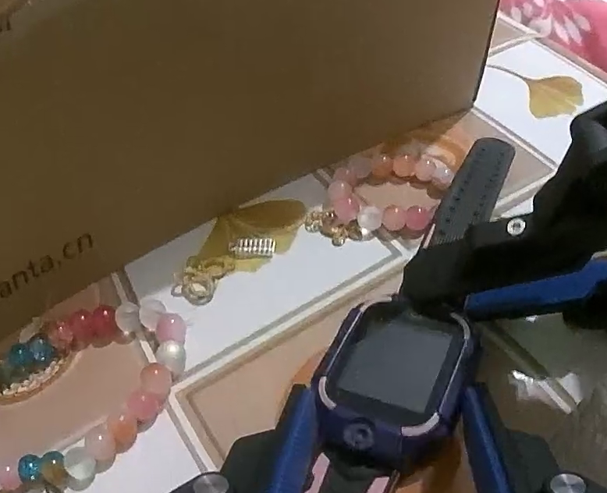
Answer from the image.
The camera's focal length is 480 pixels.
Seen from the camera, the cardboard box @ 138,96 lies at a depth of 137 millimetres.
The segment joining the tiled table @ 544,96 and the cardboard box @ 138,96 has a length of 221 millimetres.
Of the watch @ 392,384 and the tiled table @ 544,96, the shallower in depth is the watch.
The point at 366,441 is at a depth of 109 millimetres.
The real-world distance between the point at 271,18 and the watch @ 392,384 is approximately 118 millimetres.
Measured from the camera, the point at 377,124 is 212 millimetres away.
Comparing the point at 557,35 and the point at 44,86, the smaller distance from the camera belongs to the point at 44,86.
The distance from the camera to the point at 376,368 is 120 millimetres.
